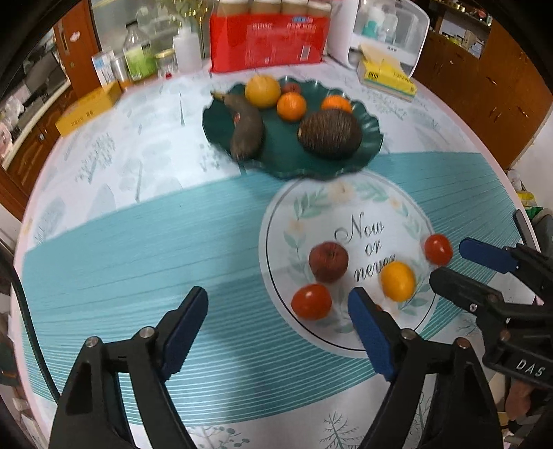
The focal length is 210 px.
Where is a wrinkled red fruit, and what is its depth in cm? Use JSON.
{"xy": [329, 258], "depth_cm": 15.7}
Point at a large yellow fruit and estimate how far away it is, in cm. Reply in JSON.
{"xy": [398, 283], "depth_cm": 15.0}
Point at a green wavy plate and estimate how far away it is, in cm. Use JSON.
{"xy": [283, 158], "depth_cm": 22.9}
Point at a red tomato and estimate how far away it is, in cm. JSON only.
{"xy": [311, 301], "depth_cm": 14.6}
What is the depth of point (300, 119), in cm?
24.8
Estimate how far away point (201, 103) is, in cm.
29.7
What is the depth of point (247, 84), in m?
0.245
